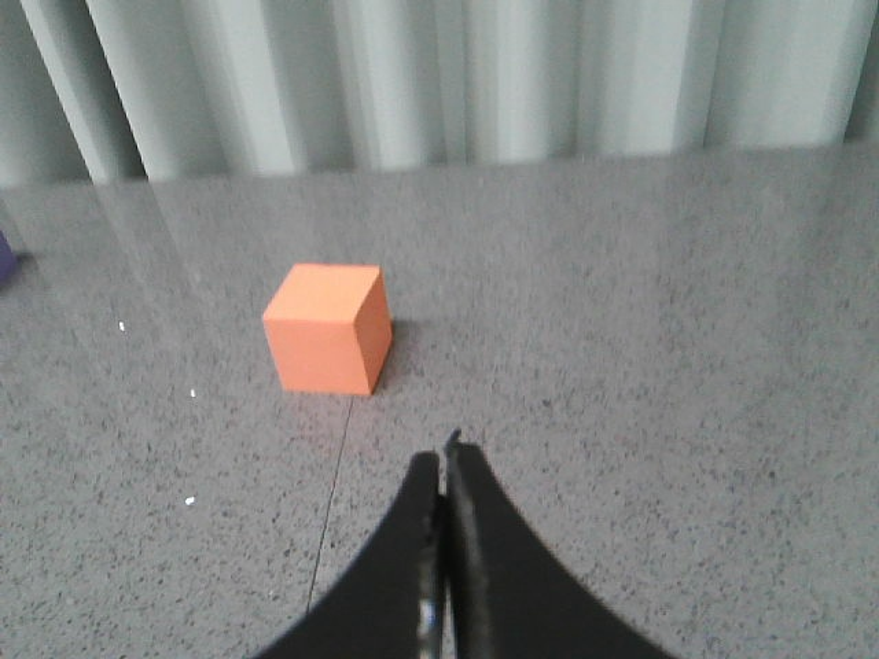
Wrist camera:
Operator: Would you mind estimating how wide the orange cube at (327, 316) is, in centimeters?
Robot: 8.5 cm, roughly.
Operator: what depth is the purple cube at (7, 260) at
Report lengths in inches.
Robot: Around 23.6 in.
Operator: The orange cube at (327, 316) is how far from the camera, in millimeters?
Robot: I'd estimate 407 mm.
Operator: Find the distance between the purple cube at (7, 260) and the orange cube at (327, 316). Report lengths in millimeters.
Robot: Estimated: 374 mm.
